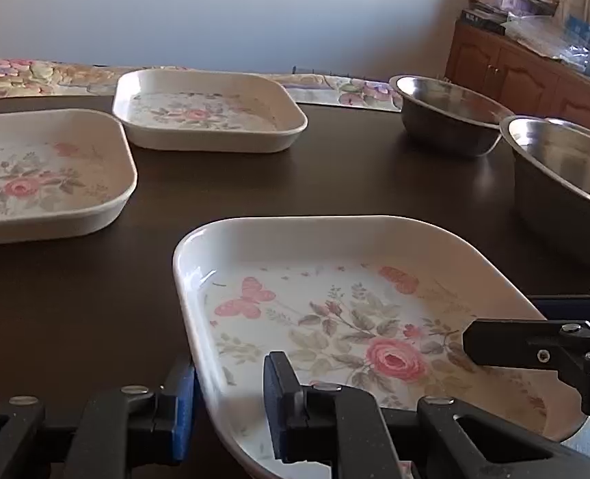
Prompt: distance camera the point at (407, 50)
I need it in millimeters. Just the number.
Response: 2281

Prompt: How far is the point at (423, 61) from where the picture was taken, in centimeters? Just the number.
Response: 232.9

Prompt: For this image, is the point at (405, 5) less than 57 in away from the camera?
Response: No

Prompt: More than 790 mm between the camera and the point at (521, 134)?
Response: No

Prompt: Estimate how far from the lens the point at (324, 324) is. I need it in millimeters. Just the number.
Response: 196

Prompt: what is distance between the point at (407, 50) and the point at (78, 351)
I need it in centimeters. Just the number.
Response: 238.3

